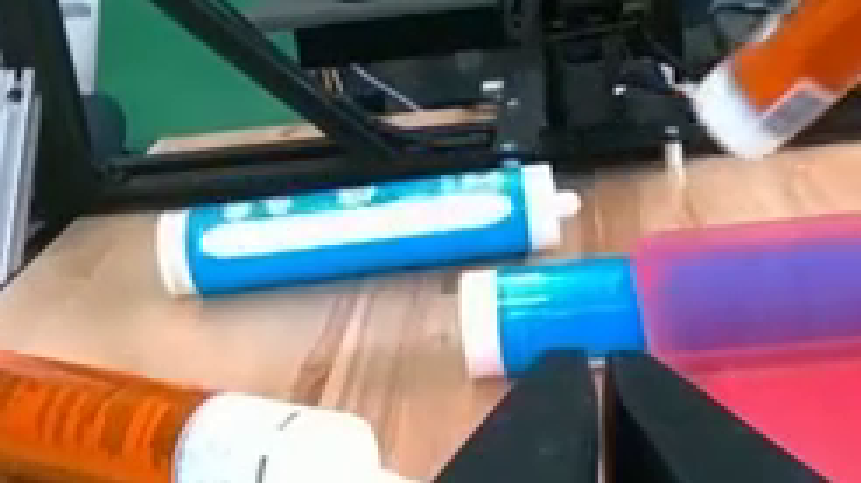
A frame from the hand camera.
Would the blue-and-white tube located at 348,232 go between two walls 3in apart? True or false?
Answer:
true
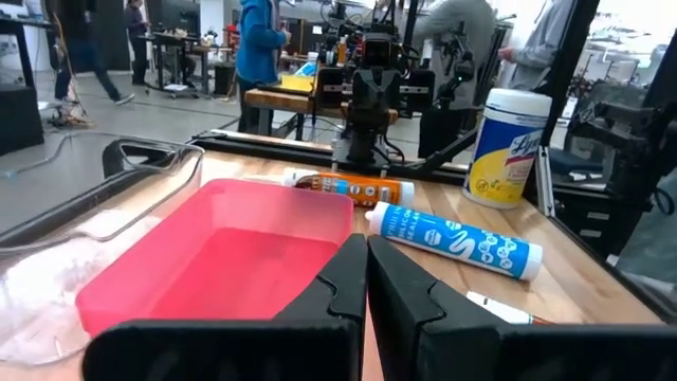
Would the wipes canister located at 515,109 go between two walls 2in apart? True or false?
Answer:
false
